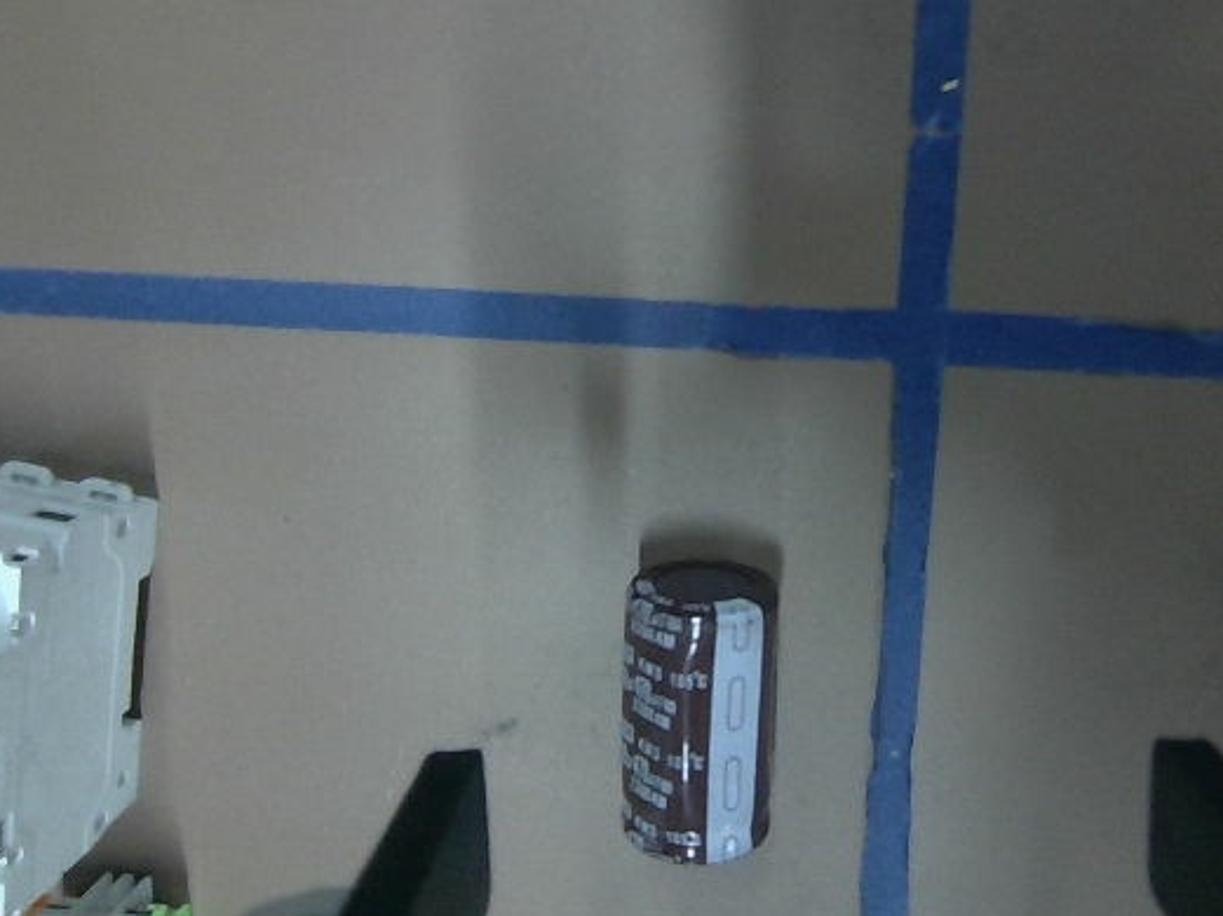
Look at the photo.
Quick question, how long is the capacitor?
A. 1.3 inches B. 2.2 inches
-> B
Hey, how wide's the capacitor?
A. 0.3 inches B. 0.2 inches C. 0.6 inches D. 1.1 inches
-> D
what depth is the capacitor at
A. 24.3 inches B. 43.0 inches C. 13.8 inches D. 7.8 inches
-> D
